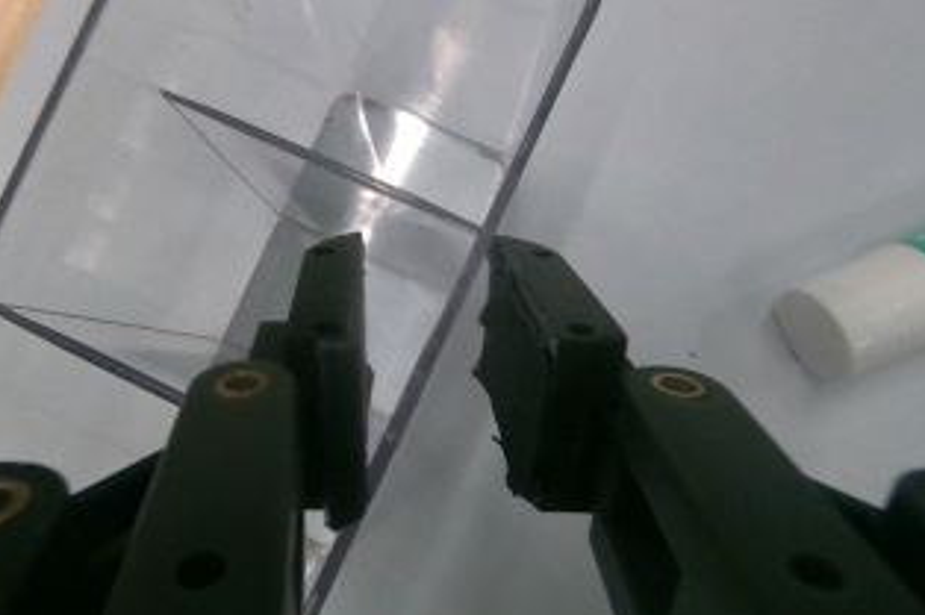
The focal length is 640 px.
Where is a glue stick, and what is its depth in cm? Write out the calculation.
Pixel: (923, 286)
Edge pixels: (886, 249), (924, 344)
Span in the image = √((924 − 886)² + (344 − 249)²) = 102 px
Real span ≈ 2.4 cm
Distance from the camera = focal length × real span ÷ span in the image = 640 × 2.4 ÷ 102 = 15.1 cm
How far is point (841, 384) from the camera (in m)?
0.17
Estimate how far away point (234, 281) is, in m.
0.19
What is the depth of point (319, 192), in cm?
18.5
